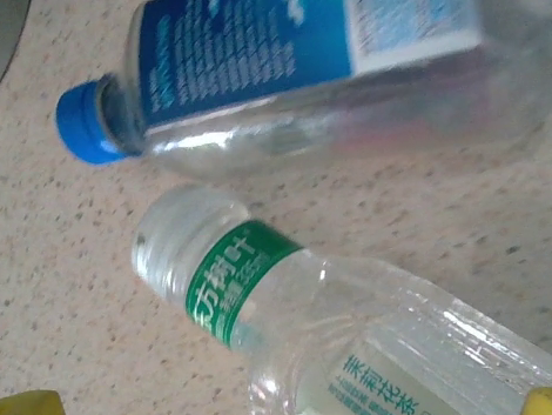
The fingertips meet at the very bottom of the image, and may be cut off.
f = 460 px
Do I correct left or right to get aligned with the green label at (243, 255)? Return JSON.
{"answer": "left"}
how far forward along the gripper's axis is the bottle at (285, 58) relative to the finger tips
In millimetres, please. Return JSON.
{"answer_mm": 53}
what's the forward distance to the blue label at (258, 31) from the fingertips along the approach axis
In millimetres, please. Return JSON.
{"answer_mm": 59}
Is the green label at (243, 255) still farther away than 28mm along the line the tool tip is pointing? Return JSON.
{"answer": true}
